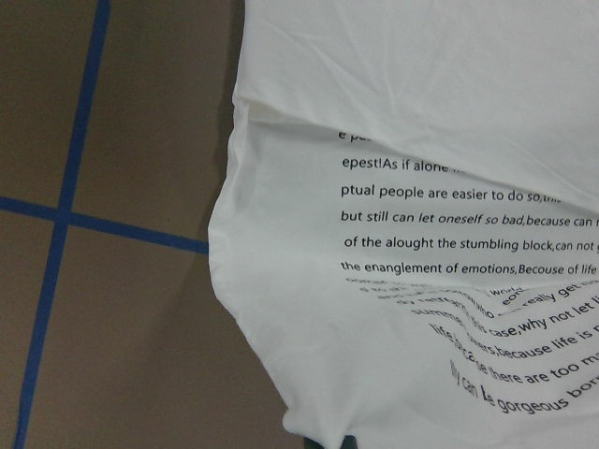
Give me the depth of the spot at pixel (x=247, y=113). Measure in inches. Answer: about 12.6 in
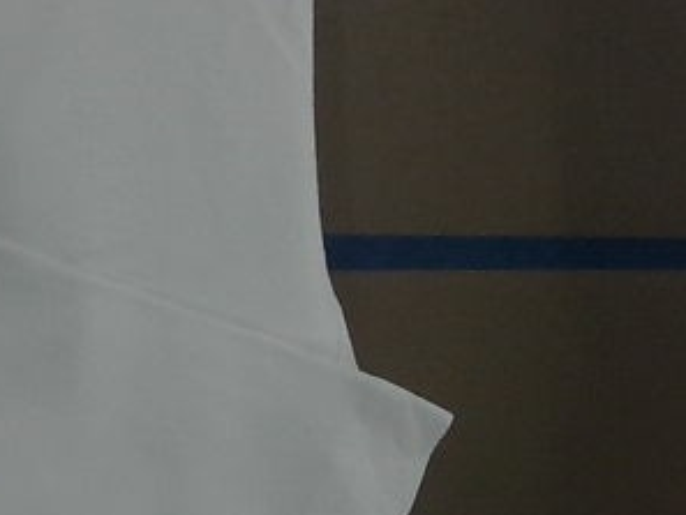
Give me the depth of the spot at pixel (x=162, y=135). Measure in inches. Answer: about 10.3 in
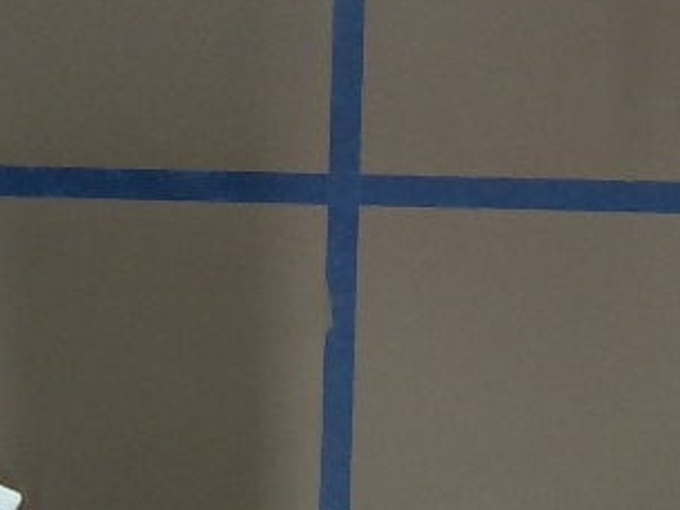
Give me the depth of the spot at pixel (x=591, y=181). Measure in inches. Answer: about 12.6 in
